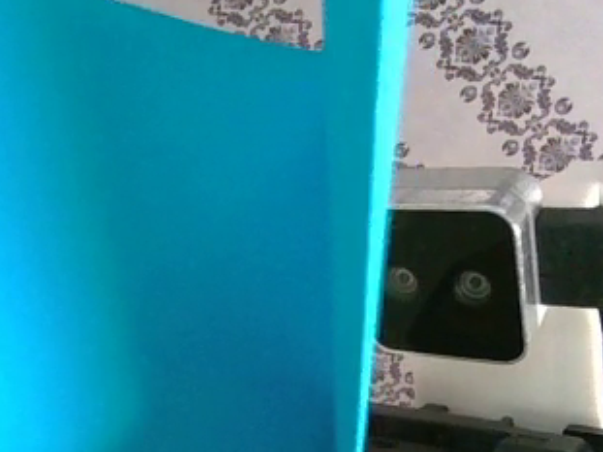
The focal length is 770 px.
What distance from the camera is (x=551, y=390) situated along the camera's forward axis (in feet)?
0.631

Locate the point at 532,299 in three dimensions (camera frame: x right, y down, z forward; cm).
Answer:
(5.4, 1.7, 17.5)

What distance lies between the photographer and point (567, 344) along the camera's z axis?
186 millimetres

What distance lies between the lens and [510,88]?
666 mm

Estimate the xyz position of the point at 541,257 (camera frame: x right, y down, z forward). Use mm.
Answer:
(55, 7, 172)

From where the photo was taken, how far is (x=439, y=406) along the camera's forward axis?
0.208 meters

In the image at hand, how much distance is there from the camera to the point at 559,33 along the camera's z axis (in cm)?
64.7

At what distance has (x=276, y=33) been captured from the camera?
2.392 ft

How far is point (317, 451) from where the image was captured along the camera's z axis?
111mm

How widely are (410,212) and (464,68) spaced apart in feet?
1.743

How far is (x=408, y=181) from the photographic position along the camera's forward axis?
18.5 cm

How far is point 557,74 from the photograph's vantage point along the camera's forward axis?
652mm

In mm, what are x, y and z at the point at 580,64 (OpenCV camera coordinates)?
(235, -135, 645)
